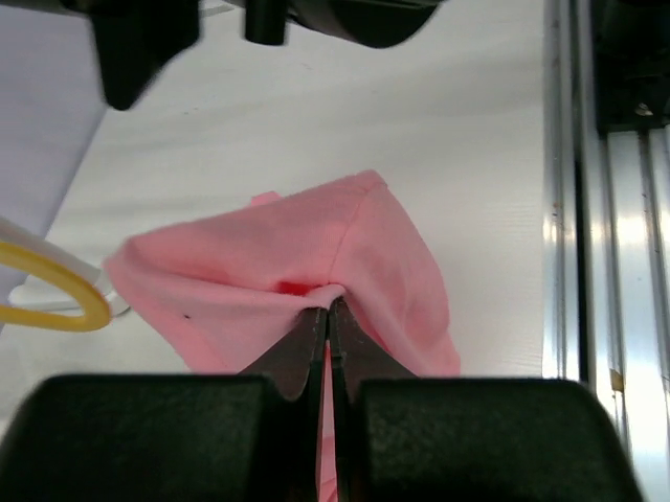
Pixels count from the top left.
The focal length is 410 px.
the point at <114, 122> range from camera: 69 centimetres
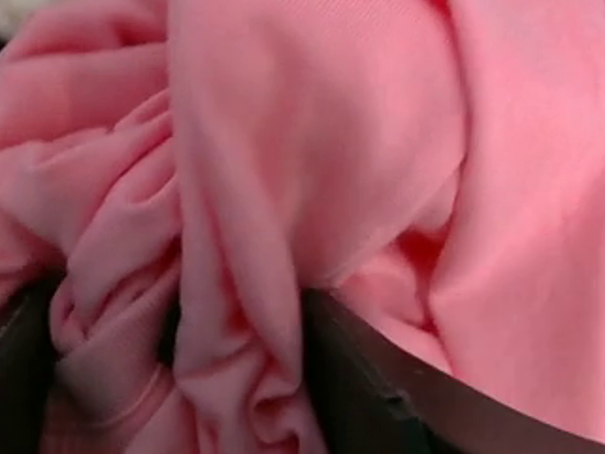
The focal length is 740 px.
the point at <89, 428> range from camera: 12 centimetres
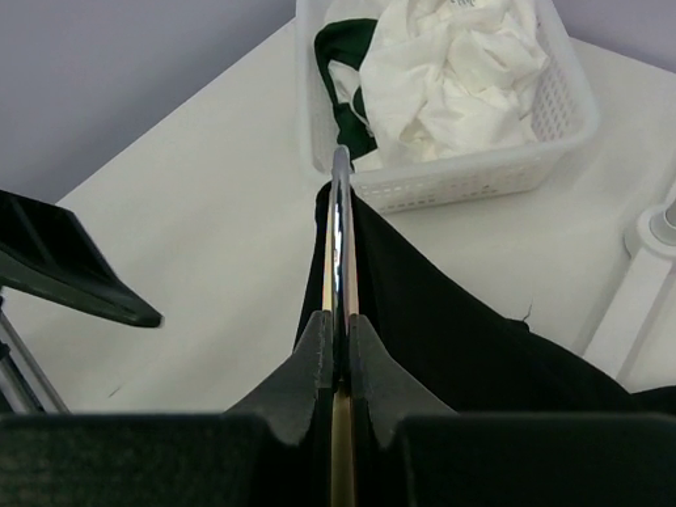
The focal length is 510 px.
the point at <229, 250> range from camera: 56 centimetres
